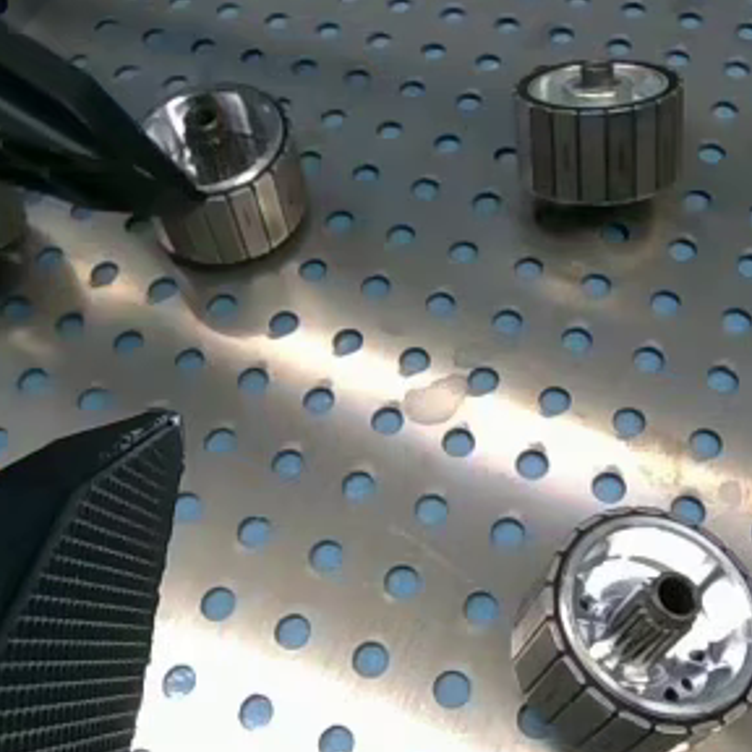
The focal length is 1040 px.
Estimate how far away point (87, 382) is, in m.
0.233
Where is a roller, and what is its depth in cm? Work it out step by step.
Location: (648, 635)
Opposite edges: (563, 748), (717, 544)
Apparent size = √((717 - 563)² + (748 - 544)²) = 256 px
Actual size ≈ 4.3 cm
Distance from the camera = focal length · actual size / apparent size = 1040 · 4.3 / 256 = 17.5 cm
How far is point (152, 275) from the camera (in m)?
0.248
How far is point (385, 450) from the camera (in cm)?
21.9
